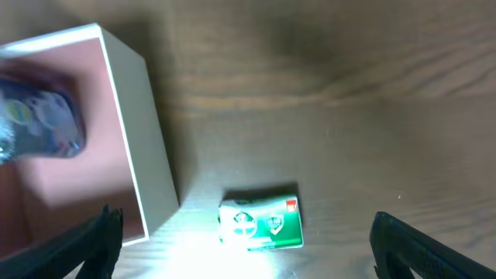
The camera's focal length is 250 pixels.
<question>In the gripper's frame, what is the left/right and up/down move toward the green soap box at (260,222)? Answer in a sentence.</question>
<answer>To line the gripper up with the green soap box at (260,222) in its own frame, it should move 1.5 cm right and 12.2 cm down.</answer>
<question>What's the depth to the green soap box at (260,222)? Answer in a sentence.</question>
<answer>Along the camera's viewing axis, the green soap box is 26.9 cm out.</answer>
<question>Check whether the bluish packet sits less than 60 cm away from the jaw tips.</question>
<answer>Yep</answer>
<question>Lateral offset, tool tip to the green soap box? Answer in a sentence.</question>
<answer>Measured sideways from the fingers, the position of the green soap box is 1.5 cm right.</answer>
